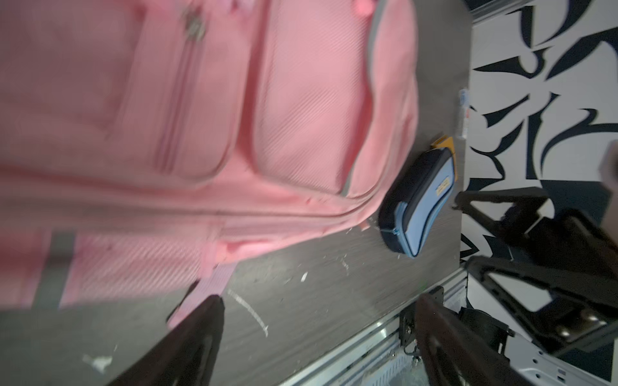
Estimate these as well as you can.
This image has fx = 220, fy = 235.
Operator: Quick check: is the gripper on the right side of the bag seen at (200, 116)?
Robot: yep
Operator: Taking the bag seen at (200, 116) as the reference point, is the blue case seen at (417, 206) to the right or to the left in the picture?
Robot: right
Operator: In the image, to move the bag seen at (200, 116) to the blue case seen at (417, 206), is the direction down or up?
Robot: down
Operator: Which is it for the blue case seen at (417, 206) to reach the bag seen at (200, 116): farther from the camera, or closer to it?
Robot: closer
